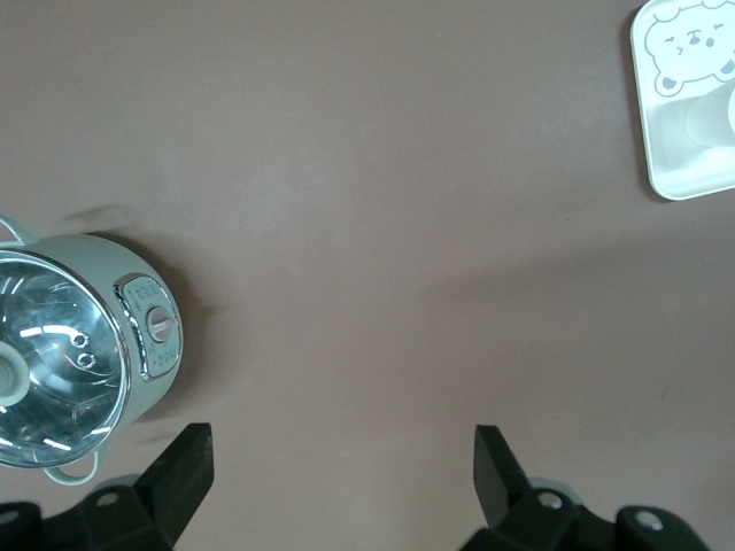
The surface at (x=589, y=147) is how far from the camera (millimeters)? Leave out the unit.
516
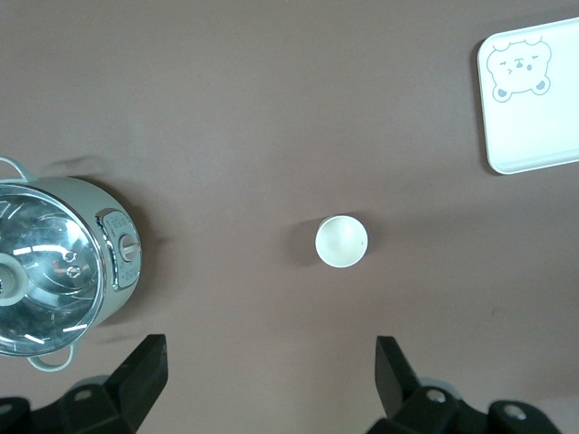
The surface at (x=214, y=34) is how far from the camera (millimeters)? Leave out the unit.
561
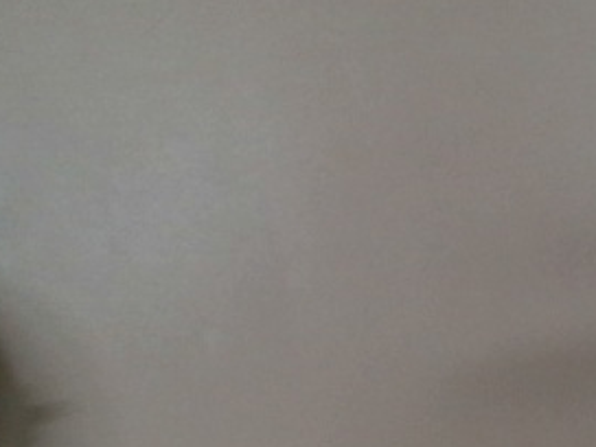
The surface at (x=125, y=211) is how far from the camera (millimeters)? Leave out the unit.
585
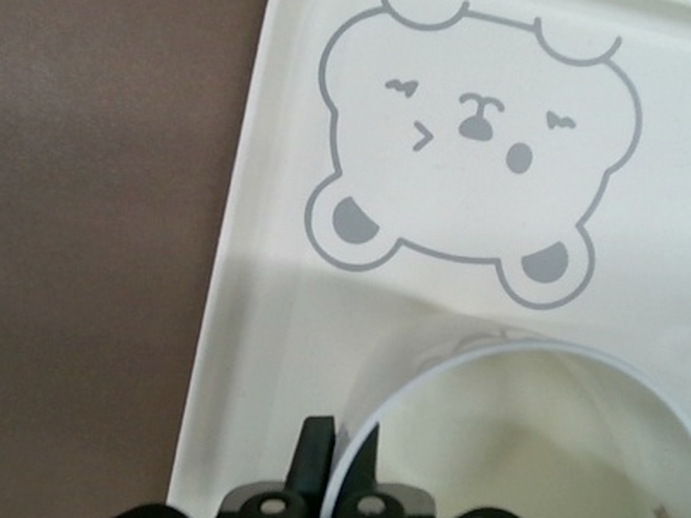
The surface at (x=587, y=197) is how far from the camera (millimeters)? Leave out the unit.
208
